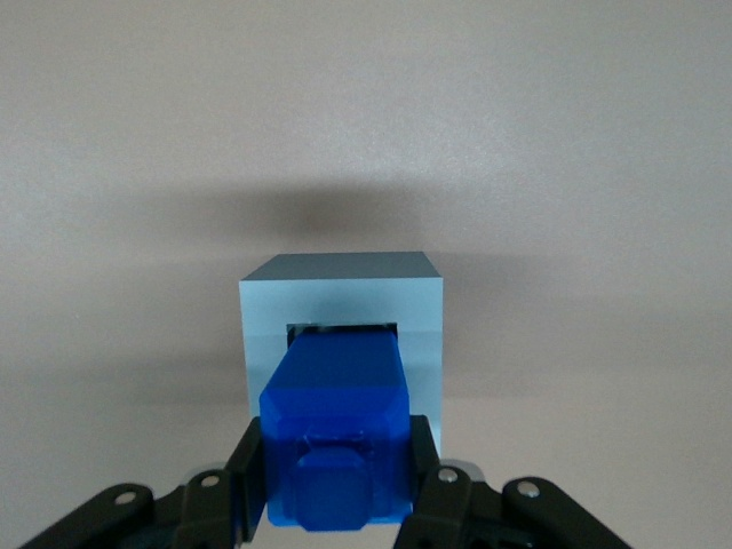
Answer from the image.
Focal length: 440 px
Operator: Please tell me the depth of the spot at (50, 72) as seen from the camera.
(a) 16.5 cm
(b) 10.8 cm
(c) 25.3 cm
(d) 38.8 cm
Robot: c
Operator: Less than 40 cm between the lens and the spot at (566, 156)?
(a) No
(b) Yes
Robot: b
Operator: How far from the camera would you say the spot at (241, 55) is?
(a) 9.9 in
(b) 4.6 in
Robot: a
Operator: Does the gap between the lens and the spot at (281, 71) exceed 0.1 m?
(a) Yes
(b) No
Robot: a
